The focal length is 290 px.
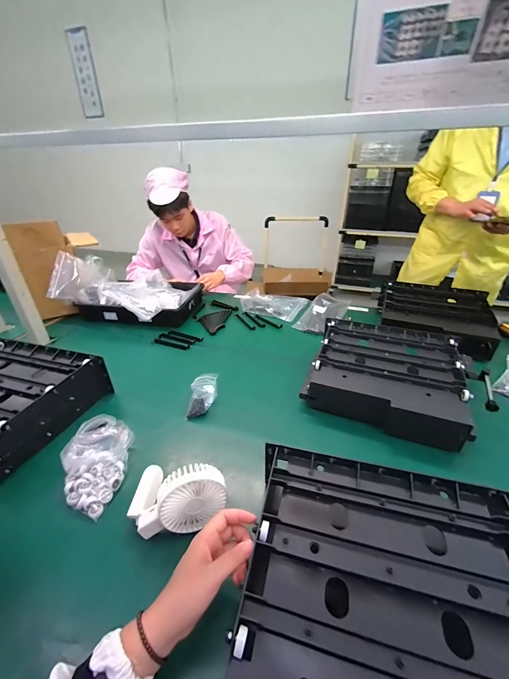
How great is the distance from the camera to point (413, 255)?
151.3 cm

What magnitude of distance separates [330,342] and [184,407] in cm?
42.3

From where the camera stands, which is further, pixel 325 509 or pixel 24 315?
pixel 24 315

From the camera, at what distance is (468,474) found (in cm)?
55.1

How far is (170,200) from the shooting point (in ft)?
4.38

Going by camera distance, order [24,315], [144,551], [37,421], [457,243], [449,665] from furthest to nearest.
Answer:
[457,243]
[24,315]
[37,421]
[144,551]
[449,665]

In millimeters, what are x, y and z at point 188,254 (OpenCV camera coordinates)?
(-382, -495, 1672)

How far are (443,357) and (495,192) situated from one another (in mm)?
899

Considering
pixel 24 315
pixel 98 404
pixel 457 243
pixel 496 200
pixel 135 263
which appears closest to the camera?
pixel 98 404

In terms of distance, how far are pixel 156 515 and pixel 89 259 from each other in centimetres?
159.7

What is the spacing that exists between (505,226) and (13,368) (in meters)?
1.67

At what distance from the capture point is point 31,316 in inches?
40.38

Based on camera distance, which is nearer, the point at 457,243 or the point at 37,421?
the point at 37,421

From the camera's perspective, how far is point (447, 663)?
274 millimetres

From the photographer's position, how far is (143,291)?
3.888ft

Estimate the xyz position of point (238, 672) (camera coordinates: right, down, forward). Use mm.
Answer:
(-15, 310, 268)

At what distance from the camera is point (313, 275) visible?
2.85m

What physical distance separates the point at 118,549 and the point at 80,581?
0.06 m

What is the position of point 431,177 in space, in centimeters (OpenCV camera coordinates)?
(78.8, -71.9, 128.1)

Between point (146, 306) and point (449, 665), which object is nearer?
point (449, 665)

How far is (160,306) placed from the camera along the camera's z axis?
106.4cm

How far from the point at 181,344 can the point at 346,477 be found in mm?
701

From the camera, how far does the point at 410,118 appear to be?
0.40m
